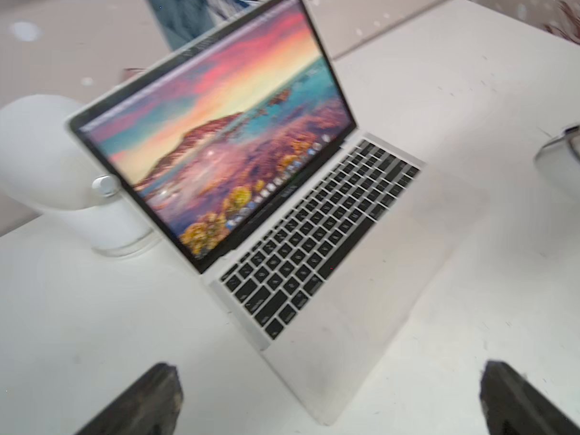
the laptop at (315, 226), width
(Unit: mm)
353

How far does the camera sit from the laptop at (315, 226) in mm?
418

